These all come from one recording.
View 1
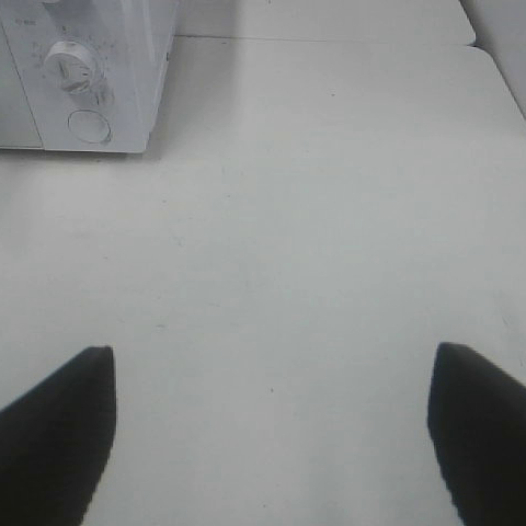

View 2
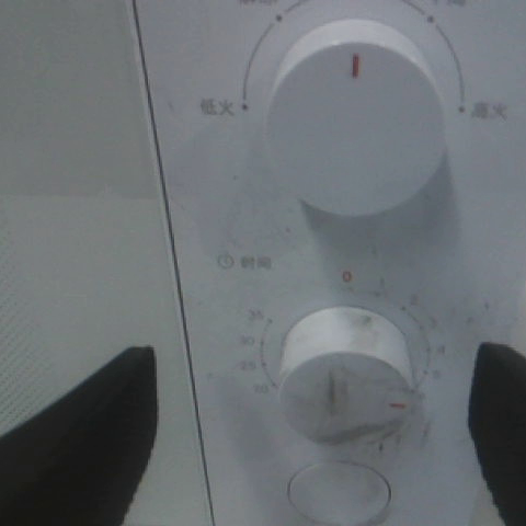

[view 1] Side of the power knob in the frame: left.
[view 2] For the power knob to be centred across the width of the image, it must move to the left.
